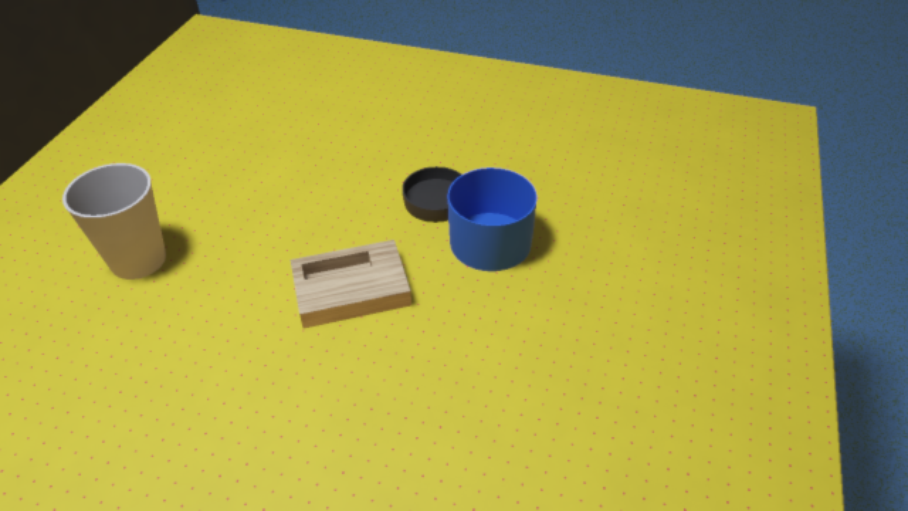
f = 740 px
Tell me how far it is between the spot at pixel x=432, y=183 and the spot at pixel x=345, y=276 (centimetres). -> approx. 20.4 centimetres
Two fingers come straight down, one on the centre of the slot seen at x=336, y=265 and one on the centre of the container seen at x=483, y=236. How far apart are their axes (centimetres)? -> approx. 18.4 centimetres
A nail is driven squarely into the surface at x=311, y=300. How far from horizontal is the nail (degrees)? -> approx. 90 degrees
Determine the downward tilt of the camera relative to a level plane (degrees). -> approx. 45 degrees
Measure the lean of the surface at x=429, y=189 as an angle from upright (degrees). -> approx. 90 degrees
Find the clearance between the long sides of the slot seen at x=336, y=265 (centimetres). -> approx. 2.5 centimetres
